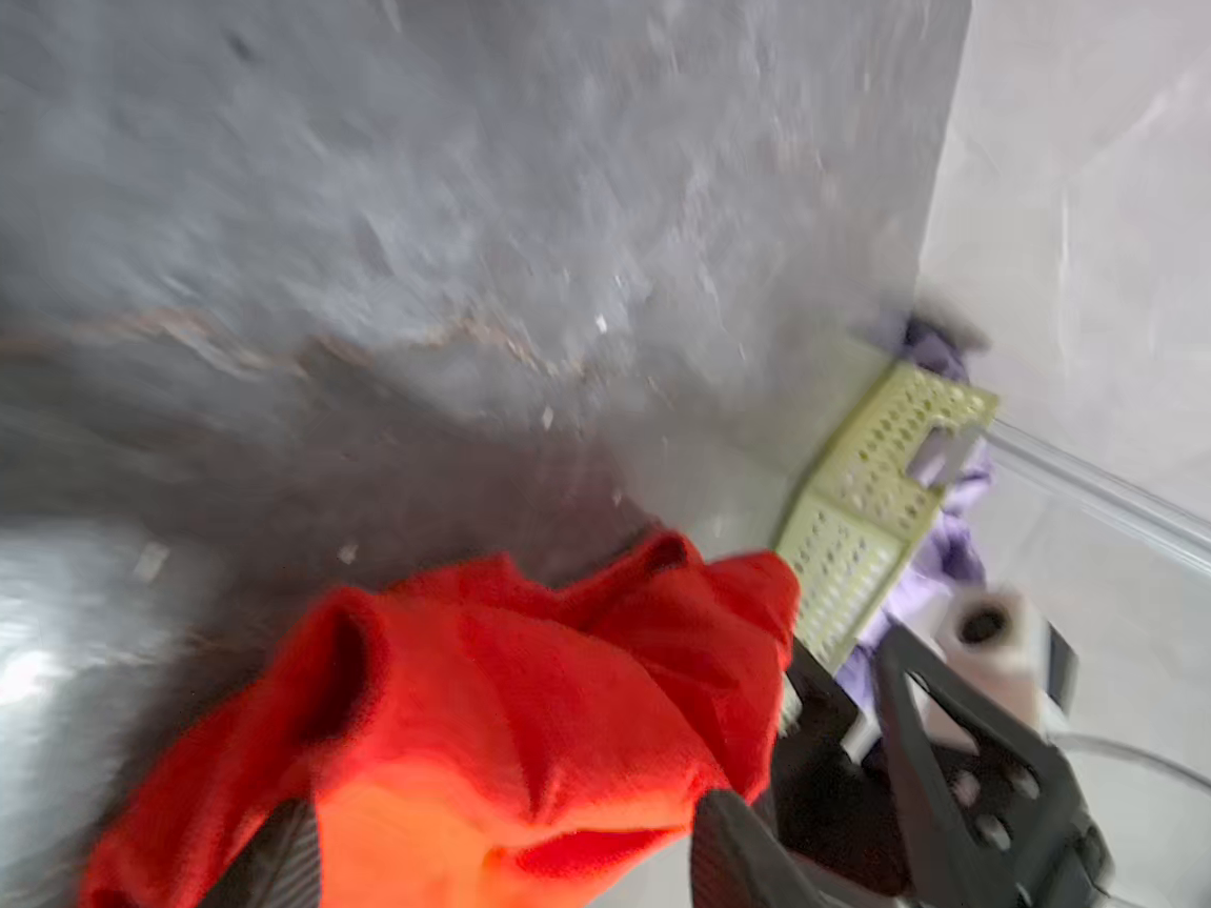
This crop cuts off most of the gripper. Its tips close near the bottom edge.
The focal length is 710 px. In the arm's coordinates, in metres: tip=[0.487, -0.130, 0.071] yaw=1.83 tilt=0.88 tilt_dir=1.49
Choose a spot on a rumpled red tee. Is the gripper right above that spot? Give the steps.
Rumpled red tee: pixel (484, 670)
Spot straight below the gripper: (397, 750)
Gap right in the picture ≈ 0.023 m
Gap up in the picture ≈ -0.012 m, ignoring height (the point only appears above the landing spot because of the viewpoint)
Picture right, in the arm's axes = (cos(yaw), sin(yaw)) = (cos(1.83), sin(1.83)) = (-0.256, 0.967)
Picture up, in the arm's axes = (-sin(yaw), cos(yaw)) = (-0.967, -0.256)
Move = gap right × picture right + gap up × picture up = 0.023 × (-0.256, 0.967) + (-0.012) × (-0.967, -0.256) = (0.006, 0.025) m
Goal = tip + move = (0.487, -0.130) + (0.006, 0.025) = (0.493, -0.105) m
Length of the move = √(0.006² + 0.025²) = 0.026 m
Lined up (within 0.02 m)? 0.026 ≥ 0.02, so no
